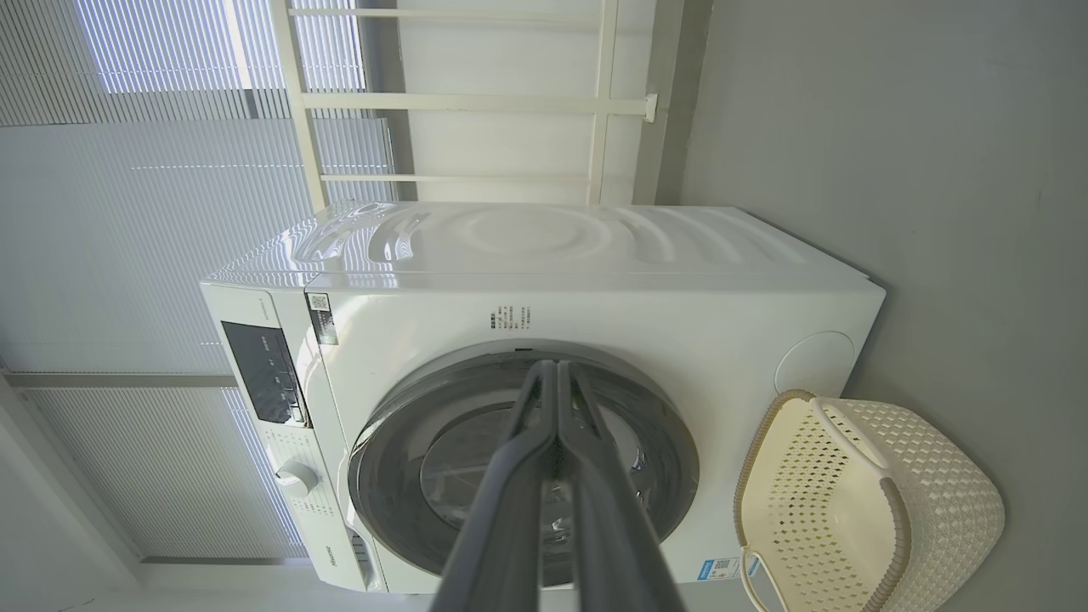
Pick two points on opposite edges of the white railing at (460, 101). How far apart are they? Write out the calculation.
Actual size ≈ 89.0 cm
Endpoints: (290, 105), (656, 97)
Apparent size = √((656 - 290)² + (105 - 97)²) = 366 px
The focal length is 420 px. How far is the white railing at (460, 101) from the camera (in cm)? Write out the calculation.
Distance from the camera = focal length · actual size / apparent size = 420 · 89.0 / 366 = 102.1 cm
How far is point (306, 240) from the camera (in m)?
0.554
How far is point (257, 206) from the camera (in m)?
1.155
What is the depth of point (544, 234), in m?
0.599
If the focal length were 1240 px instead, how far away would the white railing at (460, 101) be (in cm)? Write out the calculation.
Distance from the camera = focal length · actual size / apparent size = 1240 · 89.0 / 366 = 301.5 cm
